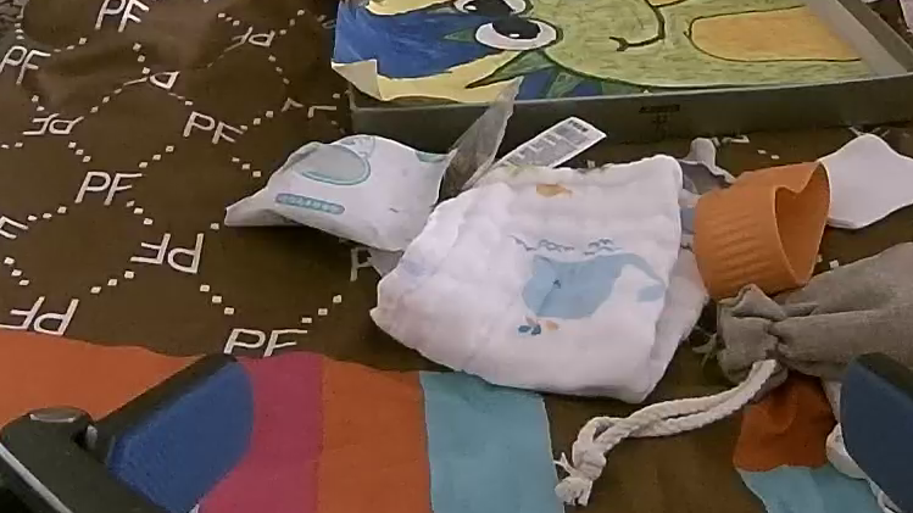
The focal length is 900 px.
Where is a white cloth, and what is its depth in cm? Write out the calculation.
Position in the image: (560, 283)
Opposite edges: (377, 302), (696, 274)
Apparent size = sqrt((696 - 377)^2 + (302 - 274)^2) = 320 px
Actual size: about 14.2 cm
Distance = focal length * actual size / apparent size = 900 * 14.2 / 320 = 39.9 cm
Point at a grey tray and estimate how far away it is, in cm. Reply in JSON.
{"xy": [872, 96], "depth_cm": 55.7}
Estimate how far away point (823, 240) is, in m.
0.445
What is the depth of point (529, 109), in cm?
51.2
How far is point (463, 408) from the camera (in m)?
0.354
